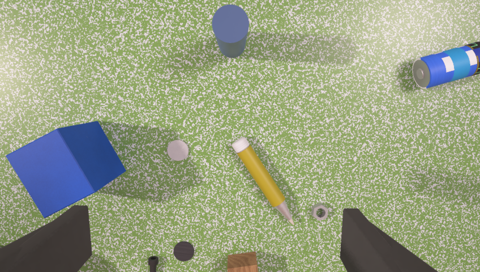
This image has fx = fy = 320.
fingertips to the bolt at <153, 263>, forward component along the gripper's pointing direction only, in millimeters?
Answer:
roughly 155 millimeters
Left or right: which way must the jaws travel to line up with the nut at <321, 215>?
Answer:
right
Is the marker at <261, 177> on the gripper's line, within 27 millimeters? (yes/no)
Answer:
no
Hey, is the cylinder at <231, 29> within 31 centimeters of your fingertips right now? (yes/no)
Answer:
yes
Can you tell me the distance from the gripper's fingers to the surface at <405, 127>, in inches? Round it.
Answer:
roughly 9 inches
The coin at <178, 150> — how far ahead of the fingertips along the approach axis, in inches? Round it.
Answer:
roughly 7 inches
